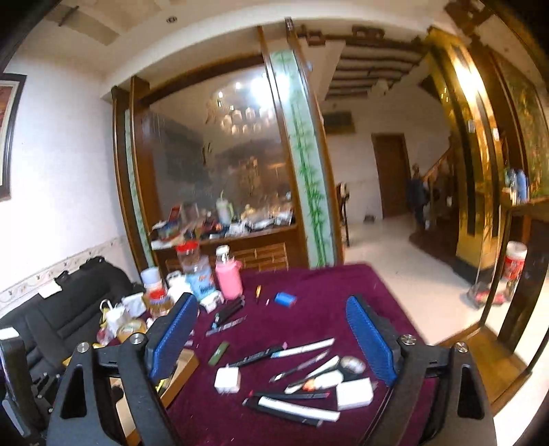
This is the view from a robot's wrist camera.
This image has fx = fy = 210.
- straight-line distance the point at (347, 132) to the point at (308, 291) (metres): 4.62
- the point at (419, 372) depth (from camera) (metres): 0.05
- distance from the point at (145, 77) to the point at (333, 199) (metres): 2.09
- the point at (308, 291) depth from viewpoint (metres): 0.70
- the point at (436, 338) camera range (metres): 1.01
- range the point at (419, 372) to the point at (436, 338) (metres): 1.60
